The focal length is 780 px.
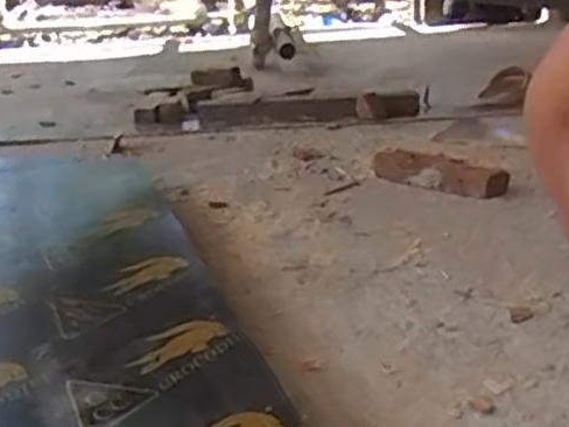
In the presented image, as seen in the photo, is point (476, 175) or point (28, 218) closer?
point (28, 218)

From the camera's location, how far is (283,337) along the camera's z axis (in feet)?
2.975

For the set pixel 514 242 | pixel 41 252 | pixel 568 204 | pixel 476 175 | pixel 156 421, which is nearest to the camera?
pixel 568 204

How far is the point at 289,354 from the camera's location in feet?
2.869

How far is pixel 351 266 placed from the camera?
3.546ft

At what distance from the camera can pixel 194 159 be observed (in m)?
1.556

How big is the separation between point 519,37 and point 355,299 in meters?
1.807

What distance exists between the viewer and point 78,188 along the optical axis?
1.294m

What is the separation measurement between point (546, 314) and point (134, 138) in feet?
3.365

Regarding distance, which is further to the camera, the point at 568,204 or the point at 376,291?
the point at 376,291

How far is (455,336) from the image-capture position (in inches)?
35.87

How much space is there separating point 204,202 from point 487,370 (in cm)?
63.6

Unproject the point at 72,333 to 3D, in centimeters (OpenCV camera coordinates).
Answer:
(-22.2, 12.5, 82.7)

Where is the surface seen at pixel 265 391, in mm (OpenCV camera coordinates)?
(-17, 160, 707)

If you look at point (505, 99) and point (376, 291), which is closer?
point (376, 291)

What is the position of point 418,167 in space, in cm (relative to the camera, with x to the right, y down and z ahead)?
(23.2, -8.0, 136.0)

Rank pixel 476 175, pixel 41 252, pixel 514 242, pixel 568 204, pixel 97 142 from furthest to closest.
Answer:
pixel 97 142, pixel 476 175, pixel 514 242, pixel 41 252, pixel 568 204

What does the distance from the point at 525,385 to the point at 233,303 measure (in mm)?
329

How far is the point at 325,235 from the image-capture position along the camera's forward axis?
1185 millimetres

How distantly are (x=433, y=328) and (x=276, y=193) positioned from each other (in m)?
0.506

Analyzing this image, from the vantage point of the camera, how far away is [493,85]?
72.79 inches

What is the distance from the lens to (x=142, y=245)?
1.068 meters

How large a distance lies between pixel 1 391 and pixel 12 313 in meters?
0.158
